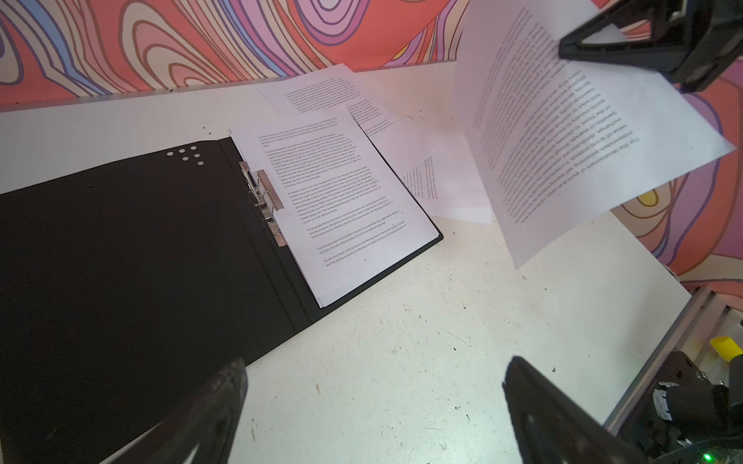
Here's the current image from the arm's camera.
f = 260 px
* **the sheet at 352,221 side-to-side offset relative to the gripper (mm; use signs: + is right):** -27
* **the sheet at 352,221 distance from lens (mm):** 392
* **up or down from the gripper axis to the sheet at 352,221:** down
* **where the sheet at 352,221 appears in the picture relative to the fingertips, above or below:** above
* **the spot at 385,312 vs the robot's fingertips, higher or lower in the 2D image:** higher
